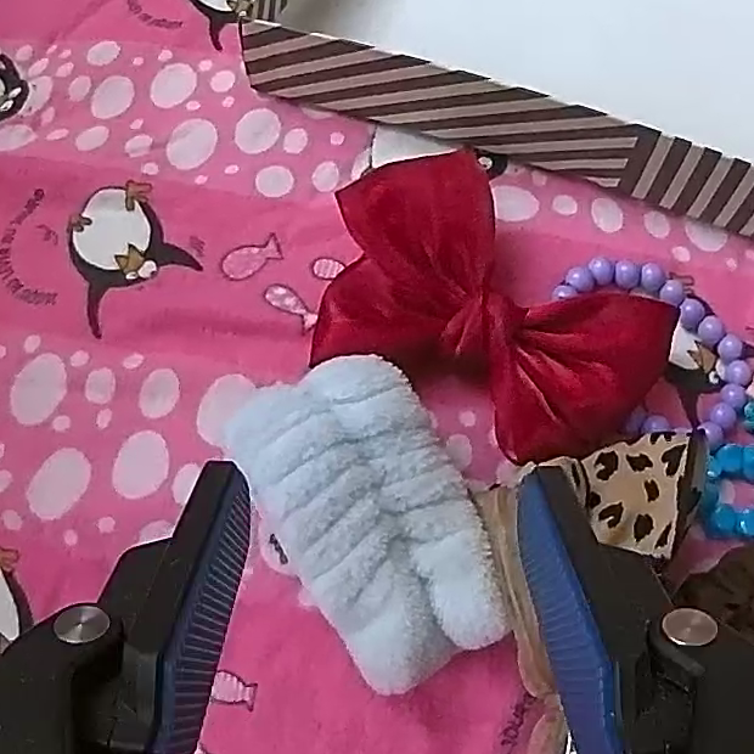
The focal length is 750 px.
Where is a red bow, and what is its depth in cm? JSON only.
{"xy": [488, 318], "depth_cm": 21.3}
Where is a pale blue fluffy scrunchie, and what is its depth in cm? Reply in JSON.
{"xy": [366, 524], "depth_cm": 16.7}
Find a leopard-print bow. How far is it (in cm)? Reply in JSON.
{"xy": [640, 500], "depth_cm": 17.8}
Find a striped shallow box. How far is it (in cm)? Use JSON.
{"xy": [585, 135], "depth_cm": 24.2}
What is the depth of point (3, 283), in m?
0.236
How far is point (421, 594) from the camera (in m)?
0.165
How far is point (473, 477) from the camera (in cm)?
21.1
